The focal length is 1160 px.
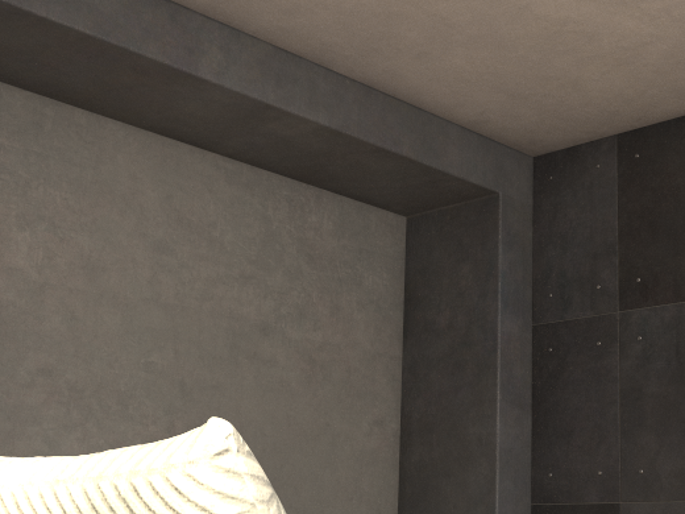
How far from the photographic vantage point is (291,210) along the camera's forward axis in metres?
6.50

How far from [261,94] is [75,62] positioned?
0.85m

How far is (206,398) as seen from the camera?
5.89 metres

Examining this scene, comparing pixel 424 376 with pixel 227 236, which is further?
pixel 424 376

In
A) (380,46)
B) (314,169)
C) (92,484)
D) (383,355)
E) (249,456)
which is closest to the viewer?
(249,456)

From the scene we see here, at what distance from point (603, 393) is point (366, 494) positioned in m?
1.46

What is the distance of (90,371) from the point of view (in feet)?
17.9

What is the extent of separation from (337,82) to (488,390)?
188 centimetres

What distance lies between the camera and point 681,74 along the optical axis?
568cm

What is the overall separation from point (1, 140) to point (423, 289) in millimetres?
2649

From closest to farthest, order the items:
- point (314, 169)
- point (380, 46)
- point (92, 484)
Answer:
point (92, 484)
point (380, 46)
point (314, 169)

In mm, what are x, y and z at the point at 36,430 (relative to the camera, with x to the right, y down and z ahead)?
(-1367, 776, 5226)

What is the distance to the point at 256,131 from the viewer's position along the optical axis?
5.85 metres

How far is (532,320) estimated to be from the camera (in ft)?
21.8

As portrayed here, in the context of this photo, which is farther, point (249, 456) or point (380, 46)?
point (380, 46)

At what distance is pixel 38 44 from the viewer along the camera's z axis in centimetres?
499

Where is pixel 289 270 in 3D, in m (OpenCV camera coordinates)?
(-0.29, 0.08, 6.42)

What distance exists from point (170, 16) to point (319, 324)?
2044 mm

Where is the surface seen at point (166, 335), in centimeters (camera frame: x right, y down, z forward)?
(-87, 39, 579)

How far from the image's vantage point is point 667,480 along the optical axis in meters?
5.78

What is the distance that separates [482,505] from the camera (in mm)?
6240

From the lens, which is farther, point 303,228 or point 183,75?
point 303,228

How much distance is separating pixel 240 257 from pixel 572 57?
2.00m
